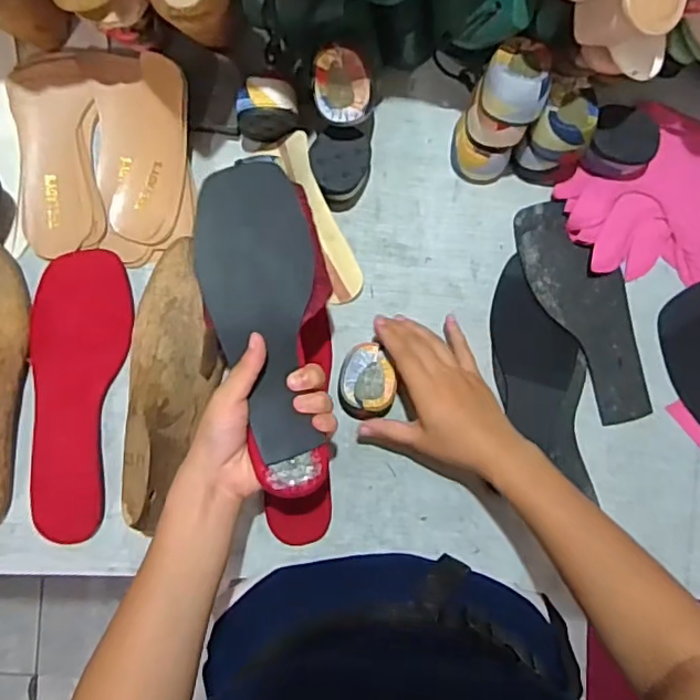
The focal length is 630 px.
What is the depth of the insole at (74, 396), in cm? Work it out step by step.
Endpoints: (81, 251), (81, 543)
Real span ≈ 24.7 cm
Span in the image = 543 - 251 = 292 px
Distance = focal length × real span / span in the image = 630 × 24.7 / 292 = 53.3 cm
